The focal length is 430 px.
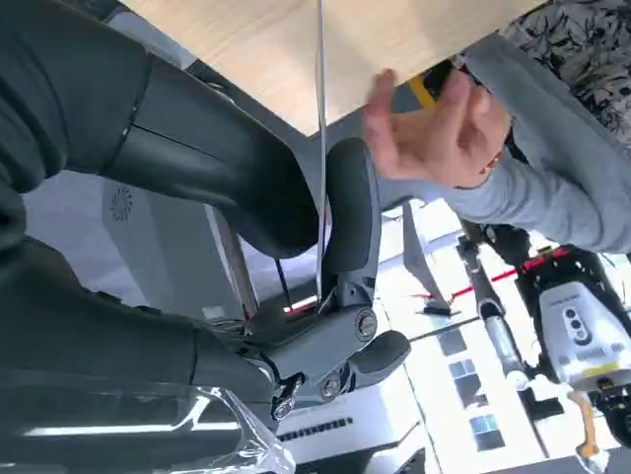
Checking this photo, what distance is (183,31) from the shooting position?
0.378 meters

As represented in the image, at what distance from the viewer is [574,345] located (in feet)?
4.917

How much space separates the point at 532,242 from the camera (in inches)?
68.46

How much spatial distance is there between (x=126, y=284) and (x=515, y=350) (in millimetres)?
2924

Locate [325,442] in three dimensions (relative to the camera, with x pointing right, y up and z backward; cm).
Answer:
(13.3, -261.2, -537.3)

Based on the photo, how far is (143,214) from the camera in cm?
108.4

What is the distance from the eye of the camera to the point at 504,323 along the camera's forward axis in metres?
1.733

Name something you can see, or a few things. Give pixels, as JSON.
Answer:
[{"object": "card", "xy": [321, 119]}]

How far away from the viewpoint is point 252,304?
1.423 metres

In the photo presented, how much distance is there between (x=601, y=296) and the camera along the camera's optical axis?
1506 millimetres

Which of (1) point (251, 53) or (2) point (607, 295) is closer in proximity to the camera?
(1) point (251, 53)

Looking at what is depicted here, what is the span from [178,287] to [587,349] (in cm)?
139.1

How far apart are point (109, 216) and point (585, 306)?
1590 mm

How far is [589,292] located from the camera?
150.8cm

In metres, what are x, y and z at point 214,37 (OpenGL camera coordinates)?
(-0.093, 0.184, -0.394)

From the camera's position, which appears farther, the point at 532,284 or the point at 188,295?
the point at 532,284

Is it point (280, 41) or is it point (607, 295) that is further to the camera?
point (607, 295)

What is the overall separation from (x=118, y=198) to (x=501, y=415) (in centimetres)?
540.9
